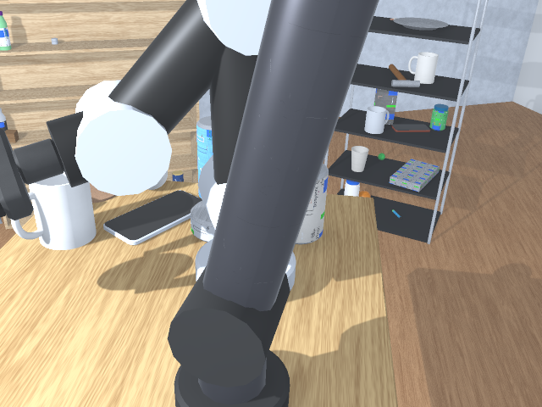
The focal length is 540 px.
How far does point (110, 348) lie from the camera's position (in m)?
0.597

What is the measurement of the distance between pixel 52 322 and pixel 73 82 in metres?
1.920

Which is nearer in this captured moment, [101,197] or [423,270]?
[101,197]

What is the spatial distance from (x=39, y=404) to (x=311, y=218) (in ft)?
1.352

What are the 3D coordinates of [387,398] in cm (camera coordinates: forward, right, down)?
(55.0, 11.8, 19.8)

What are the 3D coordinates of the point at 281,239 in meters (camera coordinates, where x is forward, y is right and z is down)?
(0.405, 0.008, 0.027)

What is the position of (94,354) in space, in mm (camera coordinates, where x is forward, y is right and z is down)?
(588, -191, 164)

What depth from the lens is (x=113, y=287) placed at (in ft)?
2.269

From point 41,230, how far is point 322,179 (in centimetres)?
39.5

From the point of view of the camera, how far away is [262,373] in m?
0.500

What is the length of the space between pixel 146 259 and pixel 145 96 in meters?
0.269

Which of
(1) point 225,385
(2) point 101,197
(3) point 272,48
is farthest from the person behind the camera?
(2) point 101,197

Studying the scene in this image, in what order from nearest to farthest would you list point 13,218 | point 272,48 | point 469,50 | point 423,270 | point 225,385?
point 272,48 → point 225,385 → point 13,218 → point 469,50 → point 423,270

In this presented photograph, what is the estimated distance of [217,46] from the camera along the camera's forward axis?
535 mm

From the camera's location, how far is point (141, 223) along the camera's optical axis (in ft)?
2.670

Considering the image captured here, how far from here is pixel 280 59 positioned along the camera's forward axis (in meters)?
0.336

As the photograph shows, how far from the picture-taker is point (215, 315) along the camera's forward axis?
16.82 inches

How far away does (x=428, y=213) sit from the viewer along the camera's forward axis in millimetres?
2620

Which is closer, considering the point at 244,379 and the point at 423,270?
the point at 244,379

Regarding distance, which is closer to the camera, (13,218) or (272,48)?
(272,48)

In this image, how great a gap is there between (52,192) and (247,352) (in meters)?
0.410

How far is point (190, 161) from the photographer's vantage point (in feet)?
8.506

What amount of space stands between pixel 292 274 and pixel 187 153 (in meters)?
2.060
